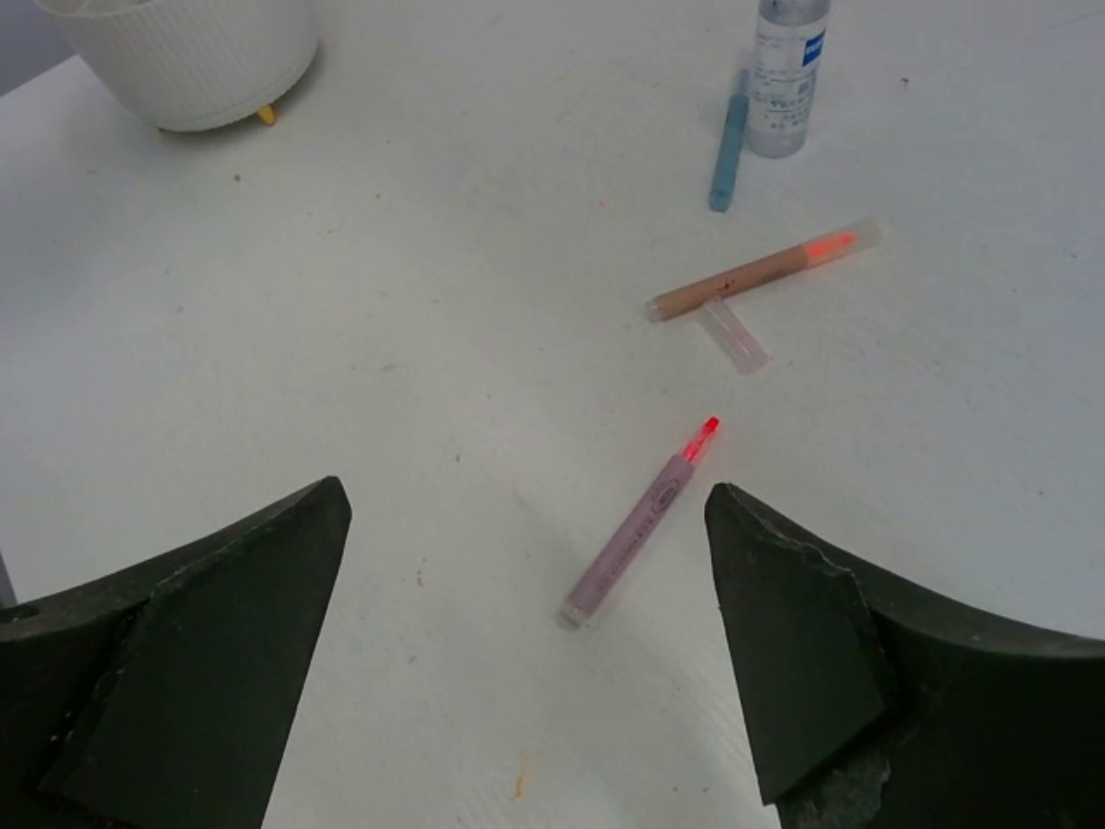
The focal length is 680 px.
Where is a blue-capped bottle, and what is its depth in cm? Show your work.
Pixel: (791, 25)
Opposite edges: (752, 72), (816, 81)
Apparent size = √((816 − 752)² + (81 − 72)²) = 65 px
Physical size ≈ 3.1 cm
Distance from the camera = focal length × physical size / apparent size = 680 × 3.1 / 65 = 32.4 cm
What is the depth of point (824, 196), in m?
0.35
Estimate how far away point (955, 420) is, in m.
0.28
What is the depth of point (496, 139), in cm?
41.1
